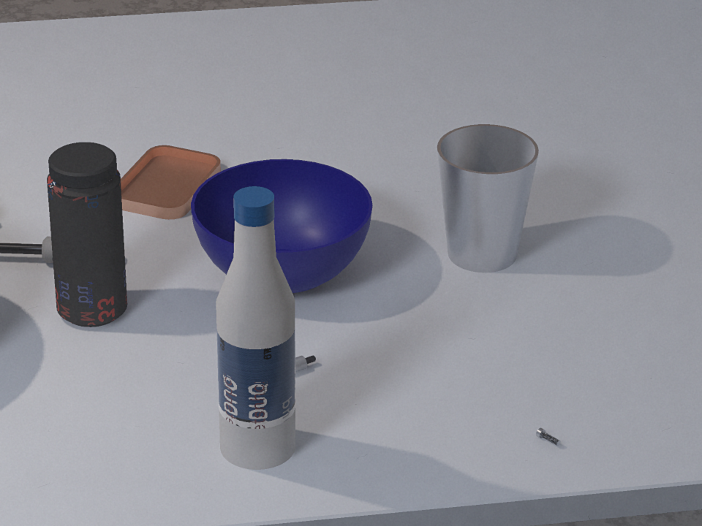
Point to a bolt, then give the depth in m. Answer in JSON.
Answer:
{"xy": [547, 436], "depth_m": 1.697}

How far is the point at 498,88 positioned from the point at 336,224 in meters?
0.36

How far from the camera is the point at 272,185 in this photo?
6.370 ft

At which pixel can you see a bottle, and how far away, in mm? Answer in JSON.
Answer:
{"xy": [256, 342], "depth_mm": 1600}

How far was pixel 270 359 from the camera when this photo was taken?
5.286 ft

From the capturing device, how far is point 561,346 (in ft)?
5.95

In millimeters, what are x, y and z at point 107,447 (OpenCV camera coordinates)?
(-193, 146, 1687)

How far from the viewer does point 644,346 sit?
1.81 m

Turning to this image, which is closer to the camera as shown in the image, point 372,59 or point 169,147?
point 169,147

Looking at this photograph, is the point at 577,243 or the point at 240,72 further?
the point at 240,72

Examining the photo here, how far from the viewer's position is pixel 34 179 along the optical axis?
2039mm

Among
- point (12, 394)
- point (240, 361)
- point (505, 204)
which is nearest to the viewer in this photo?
point (240, 361)

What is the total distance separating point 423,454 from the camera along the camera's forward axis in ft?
5.53

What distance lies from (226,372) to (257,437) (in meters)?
0.06

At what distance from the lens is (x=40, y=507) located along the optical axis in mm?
1623

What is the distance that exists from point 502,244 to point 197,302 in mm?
276

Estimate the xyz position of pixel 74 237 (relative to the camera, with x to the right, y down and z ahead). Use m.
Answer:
(-0.231, -0.022, 1.774)

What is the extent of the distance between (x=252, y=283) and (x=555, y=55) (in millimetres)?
783

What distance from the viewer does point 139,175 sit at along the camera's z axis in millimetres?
2041
